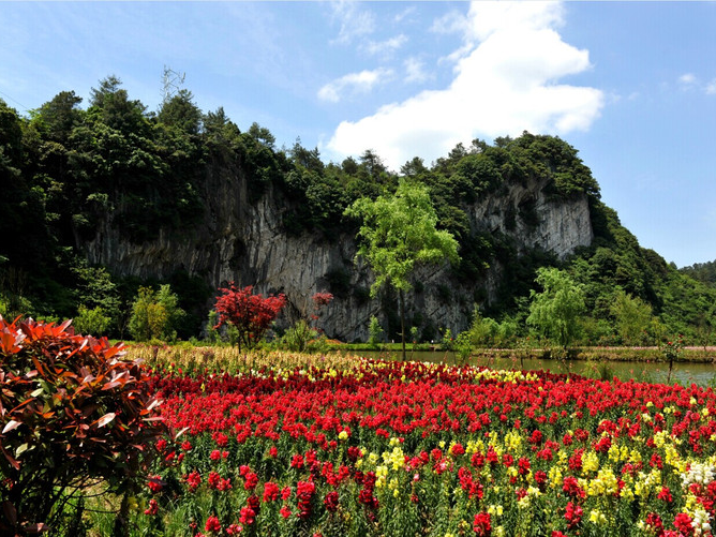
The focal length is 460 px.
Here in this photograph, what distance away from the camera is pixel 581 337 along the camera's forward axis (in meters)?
39.0

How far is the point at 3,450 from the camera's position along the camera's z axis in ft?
6.66

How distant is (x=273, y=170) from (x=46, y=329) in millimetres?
42008

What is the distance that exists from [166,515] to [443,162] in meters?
75.8

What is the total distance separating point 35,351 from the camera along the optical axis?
2.55 meters

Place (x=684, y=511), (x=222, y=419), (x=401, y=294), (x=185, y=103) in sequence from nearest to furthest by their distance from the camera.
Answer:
1. (x=684, y=511)
2. (x=222, y=419)
3. (x=401, y=294)
4. (x=185, y=103)

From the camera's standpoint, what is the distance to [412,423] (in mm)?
5465

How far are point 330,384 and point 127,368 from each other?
22.5 ft

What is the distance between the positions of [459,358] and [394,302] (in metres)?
30.8

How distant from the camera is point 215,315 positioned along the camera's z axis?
3105 centimetres

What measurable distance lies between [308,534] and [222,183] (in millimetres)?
39027

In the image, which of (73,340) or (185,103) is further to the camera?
(185,103)

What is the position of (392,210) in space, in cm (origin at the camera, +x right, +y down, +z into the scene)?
(179, -301, 2389)

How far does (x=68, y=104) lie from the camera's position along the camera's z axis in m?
33.2

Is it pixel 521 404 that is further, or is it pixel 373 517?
pixel 521 404

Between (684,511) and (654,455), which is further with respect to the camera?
(654,455)

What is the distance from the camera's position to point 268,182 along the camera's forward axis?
42.6 metres

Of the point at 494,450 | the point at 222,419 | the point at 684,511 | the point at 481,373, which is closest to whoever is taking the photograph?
the point at 684,511

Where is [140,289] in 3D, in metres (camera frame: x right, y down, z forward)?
(-12.32, 1.21, 25.54)

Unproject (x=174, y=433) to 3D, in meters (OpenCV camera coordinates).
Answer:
(-1.11, 1.00, 2.73)

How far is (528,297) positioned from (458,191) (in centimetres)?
1652

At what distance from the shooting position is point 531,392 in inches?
304

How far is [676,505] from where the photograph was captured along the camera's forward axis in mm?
3979
